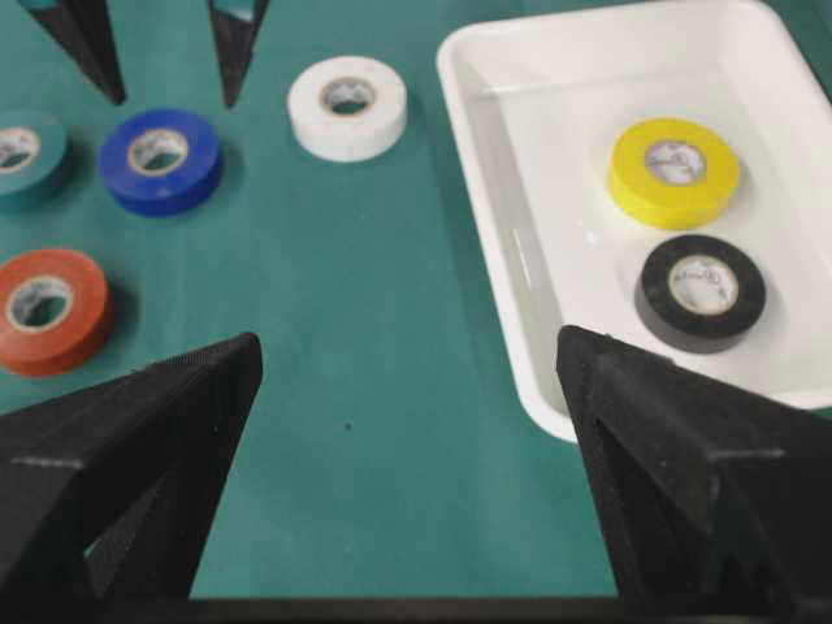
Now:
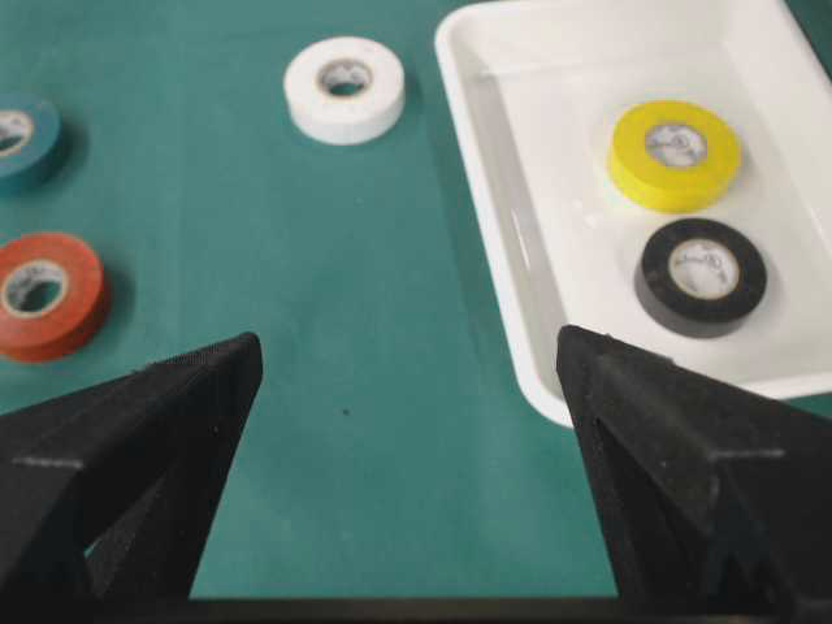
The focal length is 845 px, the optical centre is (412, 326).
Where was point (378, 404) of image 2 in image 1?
[380, 418]
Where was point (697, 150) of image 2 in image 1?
[696, 167]
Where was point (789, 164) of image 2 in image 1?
[788, 182]
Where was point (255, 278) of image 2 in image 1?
[258, 293]
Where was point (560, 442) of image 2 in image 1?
[560, 454]
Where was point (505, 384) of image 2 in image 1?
[505, 398]
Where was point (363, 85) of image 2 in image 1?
[366, 103]
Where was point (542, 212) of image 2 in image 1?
[543, 228]
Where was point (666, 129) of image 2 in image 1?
[665, 147]
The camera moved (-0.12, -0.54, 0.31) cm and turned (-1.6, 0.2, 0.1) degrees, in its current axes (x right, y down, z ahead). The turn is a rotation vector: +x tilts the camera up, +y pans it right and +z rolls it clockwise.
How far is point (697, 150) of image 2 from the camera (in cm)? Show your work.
Match in image 1: (696, 167)
Lens distortion: small
With the camera's turn undone = (696, 167) rotated by (1.6, -0.2, -0.1) degrees = (694, 142)
Disparity in y = 142 − 150 = -8 px, too small to triangulate
Estimated depth ≈ 49.1 cm
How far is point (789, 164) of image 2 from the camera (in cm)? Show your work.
Match in image 1: (788, 182)
Lens distortion: small
With the camera's turn undone = (788, 182) rotated by (1.6, -0.2, -0.1) degrees = (786, 157)
Disparity in y = 157 − 164 = -7 px, too small to triangulate
Estimated depth ≈ 50.0 cm
